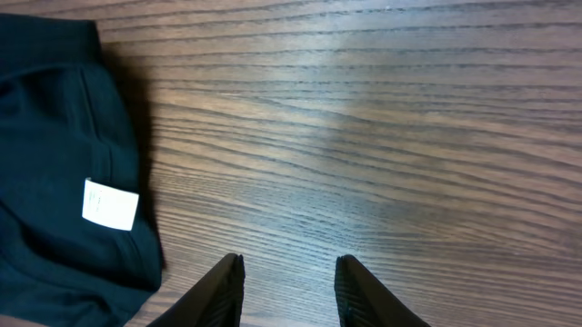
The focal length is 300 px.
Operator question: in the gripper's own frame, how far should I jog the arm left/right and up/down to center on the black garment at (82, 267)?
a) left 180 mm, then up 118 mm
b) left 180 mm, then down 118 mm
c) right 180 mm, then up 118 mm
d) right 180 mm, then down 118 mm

b

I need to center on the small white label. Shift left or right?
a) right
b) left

b

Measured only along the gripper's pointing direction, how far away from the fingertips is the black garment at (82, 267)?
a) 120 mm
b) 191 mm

a

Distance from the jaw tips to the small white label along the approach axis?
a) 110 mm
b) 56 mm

a

